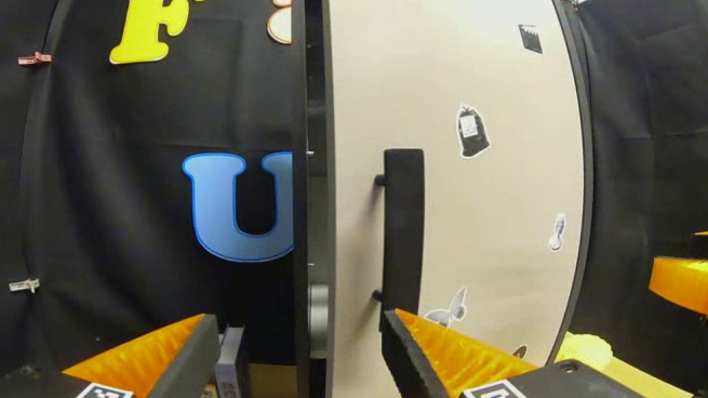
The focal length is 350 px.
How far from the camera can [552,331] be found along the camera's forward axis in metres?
0.377

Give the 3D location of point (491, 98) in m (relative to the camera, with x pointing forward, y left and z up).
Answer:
(0.297, -0.133, 0.101)

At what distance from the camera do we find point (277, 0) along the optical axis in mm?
786

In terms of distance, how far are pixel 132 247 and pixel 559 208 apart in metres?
0.894

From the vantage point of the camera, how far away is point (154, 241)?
29.79 inches

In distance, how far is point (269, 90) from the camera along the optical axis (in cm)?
79.0

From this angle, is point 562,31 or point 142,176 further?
point 142,176

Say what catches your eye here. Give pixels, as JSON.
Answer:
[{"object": "black handle", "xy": [403, 230]}]

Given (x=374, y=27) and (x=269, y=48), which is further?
(x=269, y=48)

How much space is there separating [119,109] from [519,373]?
948 millimetres

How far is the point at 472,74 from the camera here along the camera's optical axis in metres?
0.288

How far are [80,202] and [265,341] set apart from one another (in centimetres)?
64.7

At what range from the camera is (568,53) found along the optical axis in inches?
13.97

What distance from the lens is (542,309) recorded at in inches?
13.99

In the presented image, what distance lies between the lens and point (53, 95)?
0.650m

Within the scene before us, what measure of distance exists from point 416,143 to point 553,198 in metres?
0.194

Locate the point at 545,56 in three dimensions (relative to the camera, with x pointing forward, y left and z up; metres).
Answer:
(0.331, -0.234, 0.175)

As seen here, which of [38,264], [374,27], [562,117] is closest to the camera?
[374,27]
